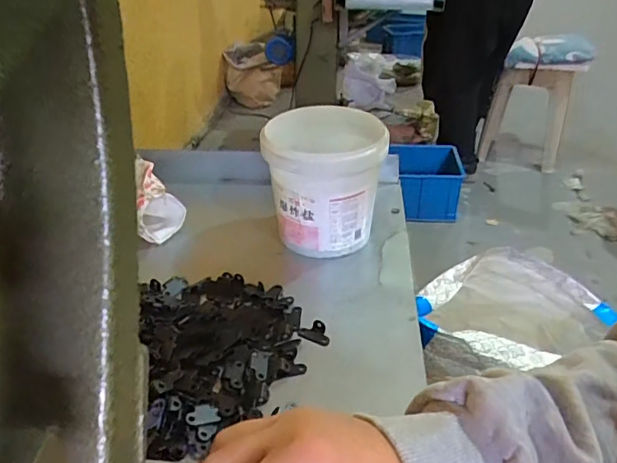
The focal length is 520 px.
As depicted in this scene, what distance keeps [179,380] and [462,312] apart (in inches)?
27.75

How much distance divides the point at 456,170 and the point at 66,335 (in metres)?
2.06

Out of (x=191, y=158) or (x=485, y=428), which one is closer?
(x=485, y=428)

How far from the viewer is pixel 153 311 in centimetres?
46.0

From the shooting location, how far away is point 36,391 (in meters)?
0.12

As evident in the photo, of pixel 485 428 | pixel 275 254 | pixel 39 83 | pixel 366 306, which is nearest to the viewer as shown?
pixel 39 83

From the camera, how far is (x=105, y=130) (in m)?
0.12

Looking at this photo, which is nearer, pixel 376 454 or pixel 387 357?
pixel 376 454

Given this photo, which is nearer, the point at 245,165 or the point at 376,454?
the point at 376,454

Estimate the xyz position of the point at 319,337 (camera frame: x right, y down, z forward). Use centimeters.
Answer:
(0.9, 9.1, 44.3)

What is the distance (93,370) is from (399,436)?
0.583 ft

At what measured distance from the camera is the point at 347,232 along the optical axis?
52.5 centimetres

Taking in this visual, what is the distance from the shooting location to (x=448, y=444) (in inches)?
10.00

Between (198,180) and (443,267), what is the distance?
5.101ft

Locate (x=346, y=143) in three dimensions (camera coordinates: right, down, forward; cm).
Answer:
(4.2, -9.8, 57.5)

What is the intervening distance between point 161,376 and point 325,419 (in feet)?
0.63

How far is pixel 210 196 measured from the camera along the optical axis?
2.159 feet

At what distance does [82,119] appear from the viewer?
0.379 ft

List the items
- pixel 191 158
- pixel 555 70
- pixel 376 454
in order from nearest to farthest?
pixel 376 454, pixel 191 158, pixel 555 70

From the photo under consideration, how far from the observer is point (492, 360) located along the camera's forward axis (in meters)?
0.72

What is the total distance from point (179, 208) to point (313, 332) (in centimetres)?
22.6

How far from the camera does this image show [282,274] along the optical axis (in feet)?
1.72

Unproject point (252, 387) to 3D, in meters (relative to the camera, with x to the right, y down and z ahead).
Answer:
(-0.043, 0.120, 0.397)
